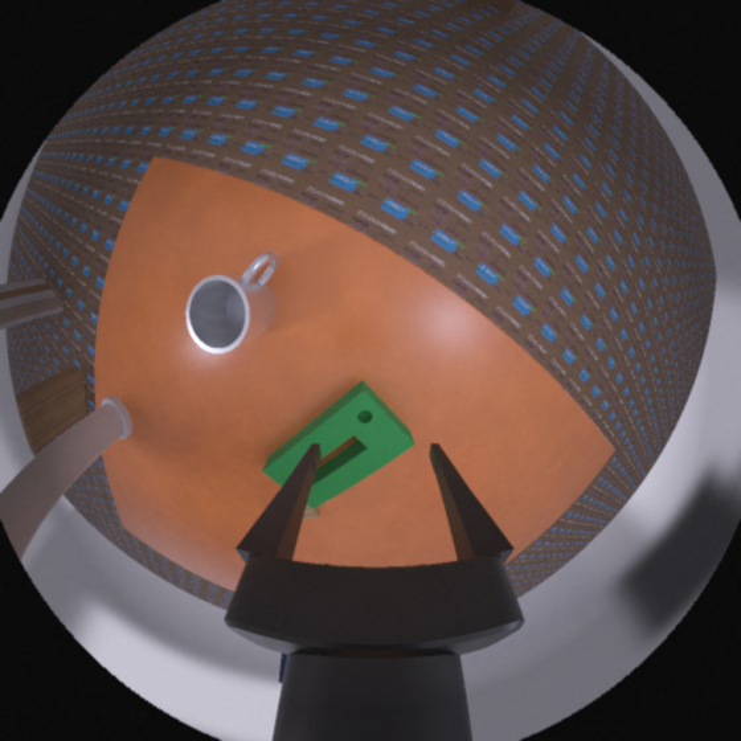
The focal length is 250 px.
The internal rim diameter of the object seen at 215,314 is 0.066m.
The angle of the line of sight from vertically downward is 19°.
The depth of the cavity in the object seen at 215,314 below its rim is 0.079m.
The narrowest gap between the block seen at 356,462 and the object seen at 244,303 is 0.127m.
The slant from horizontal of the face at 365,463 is 0°.
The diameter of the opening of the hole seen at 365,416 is 0.018m.
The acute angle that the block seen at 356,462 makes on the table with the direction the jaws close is 40°.
